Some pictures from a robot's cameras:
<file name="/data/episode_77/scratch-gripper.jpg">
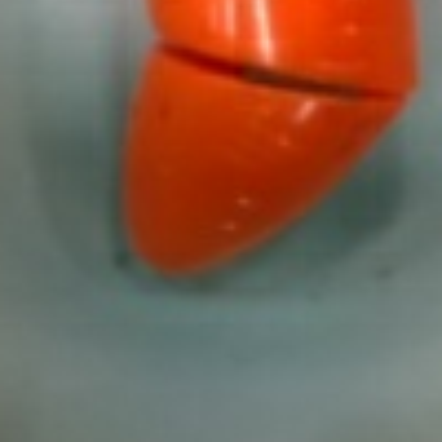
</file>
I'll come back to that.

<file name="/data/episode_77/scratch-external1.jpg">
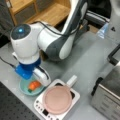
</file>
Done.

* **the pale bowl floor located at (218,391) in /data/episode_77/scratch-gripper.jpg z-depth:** 11.0 centimeters.
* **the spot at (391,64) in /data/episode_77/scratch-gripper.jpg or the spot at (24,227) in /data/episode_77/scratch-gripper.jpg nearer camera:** The spot at (391,64) in /data/episode_77/scratch-gripper.jpg.
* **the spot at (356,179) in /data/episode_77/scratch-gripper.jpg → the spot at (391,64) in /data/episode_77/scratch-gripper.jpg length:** 4.1 centimeters.
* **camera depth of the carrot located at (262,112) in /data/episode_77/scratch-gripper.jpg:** 8.2 centimeters.
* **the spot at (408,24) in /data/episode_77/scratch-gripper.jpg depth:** 8.5 centimeters.
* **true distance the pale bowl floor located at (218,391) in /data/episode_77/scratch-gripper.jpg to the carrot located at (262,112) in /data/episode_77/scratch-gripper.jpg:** 5.1 centimeters.
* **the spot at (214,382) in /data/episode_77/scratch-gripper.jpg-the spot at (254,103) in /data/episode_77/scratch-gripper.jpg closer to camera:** The spot at (254,103) in /data/episode_77/scratch-gripper.jpg.
